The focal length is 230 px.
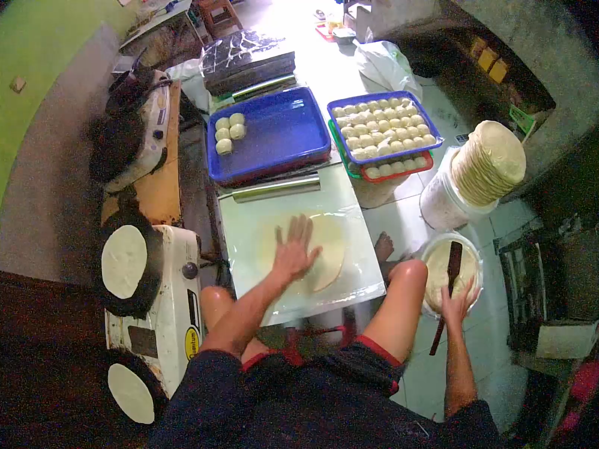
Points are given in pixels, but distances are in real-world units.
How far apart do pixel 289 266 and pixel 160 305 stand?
0.384 m

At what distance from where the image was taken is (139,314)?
0.517 meters

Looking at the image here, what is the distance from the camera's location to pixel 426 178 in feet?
3.736

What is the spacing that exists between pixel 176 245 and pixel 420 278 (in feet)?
2.238

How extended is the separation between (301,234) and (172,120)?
771 millimetres

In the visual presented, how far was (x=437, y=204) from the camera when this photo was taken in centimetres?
87.1

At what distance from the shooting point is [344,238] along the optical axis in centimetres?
60.2

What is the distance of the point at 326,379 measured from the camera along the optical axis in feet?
1.530

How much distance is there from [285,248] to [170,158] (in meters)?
0.595

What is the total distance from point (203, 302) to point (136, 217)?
1.155ft

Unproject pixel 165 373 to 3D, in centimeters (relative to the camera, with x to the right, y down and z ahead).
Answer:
(-37.4, 42.6, 47.0)

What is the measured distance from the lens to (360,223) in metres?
0.605

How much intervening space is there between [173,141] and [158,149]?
0.235 feet

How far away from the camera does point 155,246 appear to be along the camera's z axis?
0.555 meters

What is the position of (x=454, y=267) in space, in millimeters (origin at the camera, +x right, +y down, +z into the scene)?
(527, 143, 644)

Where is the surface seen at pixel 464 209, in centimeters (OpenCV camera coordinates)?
(65.7, -5.7, 74.0)

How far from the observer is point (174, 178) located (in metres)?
0.749

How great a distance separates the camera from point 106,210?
586mm
